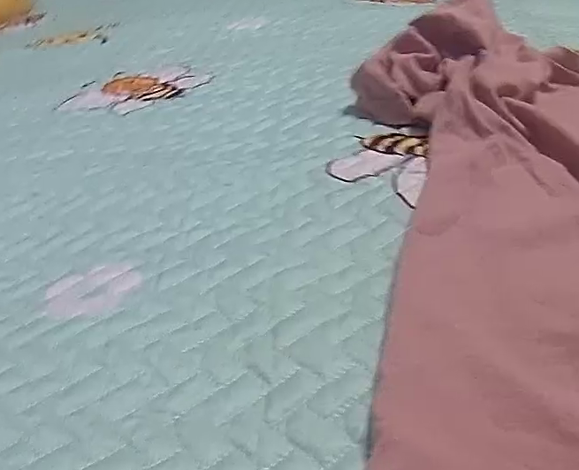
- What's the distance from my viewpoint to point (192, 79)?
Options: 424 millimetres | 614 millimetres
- 614 millimetres
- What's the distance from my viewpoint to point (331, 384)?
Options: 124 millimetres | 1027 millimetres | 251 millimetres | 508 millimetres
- 251 millimetres
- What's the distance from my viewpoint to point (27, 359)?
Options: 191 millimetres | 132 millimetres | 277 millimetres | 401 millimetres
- 277 millimetres
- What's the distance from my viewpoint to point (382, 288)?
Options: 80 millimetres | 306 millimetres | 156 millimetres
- 306 millimetres
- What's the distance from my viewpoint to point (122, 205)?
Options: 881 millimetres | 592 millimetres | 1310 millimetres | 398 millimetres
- 398 millimetres
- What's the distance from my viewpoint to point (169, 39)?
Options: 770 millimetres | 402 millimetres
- 770 millimetres
